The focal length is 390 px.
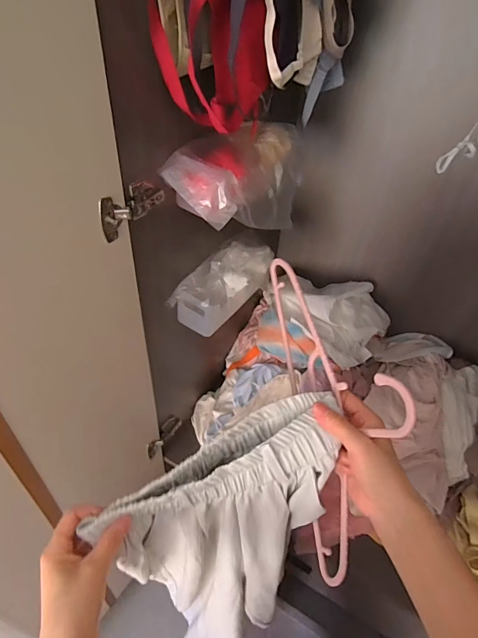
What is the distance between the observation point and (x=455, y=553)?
1.158ft

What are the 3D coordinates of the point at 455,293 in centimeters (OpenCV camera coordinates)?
(56.0, -6.5, 101.1)

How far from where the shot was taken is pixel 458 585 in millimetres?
339

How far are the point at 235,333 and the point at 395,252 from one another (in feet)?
1.622

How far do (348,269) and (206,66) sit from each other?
0.727 meters

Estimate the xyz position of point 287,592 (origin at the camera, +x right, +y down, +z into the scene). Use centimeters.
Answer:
(14.7, 83.4, 119.0)

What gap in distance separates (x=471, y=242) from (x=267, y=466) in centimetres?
81.1

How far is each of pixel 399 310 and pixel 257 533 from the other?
809 mm

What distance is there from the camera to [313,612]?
115.5 cm

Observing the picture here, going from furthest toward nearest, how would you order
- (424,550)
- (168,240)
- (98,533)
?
(168,240) → (98,533) → (424,550)

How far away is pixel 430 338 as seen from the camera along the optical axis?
41.41 inches

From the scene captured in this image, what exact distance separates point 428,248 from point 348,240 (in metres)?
0.203

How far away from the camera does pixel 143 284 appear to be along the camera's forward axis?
63.3 cm

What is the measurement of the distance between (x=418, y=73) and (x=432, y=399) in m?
0.701

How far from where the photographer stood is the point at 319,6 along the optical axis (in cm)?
59.3

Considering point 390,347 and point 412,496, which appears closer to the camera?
point 412,496

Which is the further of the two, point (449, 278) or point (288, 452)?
point (449, 278)

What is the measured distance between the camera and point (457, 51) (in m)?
0.738

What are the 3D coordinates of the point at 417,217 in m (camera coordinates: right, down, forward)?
(0.444, -0.252, 0.971)

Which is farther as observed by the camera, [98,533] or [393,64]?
[393,64]

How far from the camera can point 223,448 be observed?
0.446m

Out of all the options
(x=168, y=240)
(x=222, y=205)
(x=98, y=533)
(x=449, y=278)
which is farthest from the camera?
(x=449, y=278)

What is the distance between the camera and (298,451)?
40.5cm
